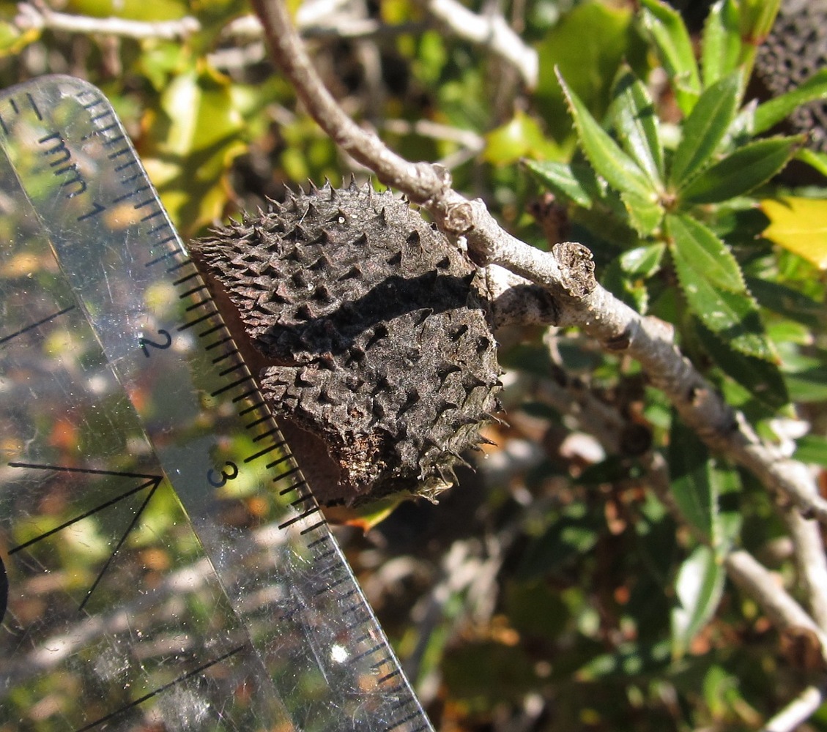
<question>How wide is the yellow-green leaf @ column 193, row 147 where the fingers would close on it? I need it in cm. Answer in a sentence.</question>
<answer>The yellow-green leaf @ column 193, row 147 is approximately 1.0 cm in width.</answer>
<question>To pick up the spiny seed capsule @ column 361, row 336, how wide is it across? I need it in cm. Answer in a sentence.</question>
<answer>Edge to edge, the spiny seed capsule @ column 361, row 336 spans 2.2 cm.</answer>
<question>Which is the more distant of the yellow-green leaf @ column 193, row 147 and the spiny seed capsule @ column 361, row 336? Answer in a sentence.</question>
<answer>Between the spiny seed capsule @ column 361, row 336 and the yellow-green leaf @ column 193, row 147, the one that lies farther from the camera is the yellow-green leaf.</answer>
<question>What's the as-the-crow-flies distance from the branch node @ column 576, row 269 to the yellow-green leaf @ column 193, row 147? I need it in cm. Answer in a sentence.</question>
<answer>The Euclidean distance from the branch node @ column 576, row 269 to the yellow-green leaf @ column 193, row 147 measures 5.6 cm.</answer>
